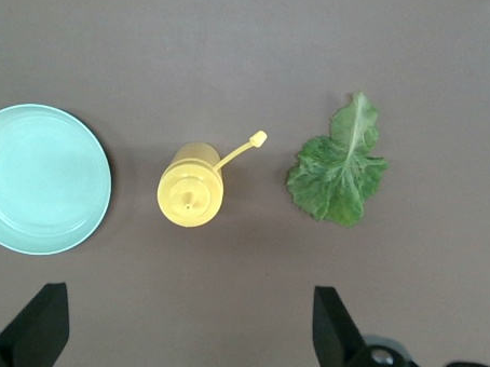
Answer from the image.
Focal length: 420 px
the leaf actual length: 0.163 meters
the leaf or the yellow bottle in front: The yellow bottle
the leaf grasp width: 0.105 meters
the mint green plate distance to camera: 0.552 meters
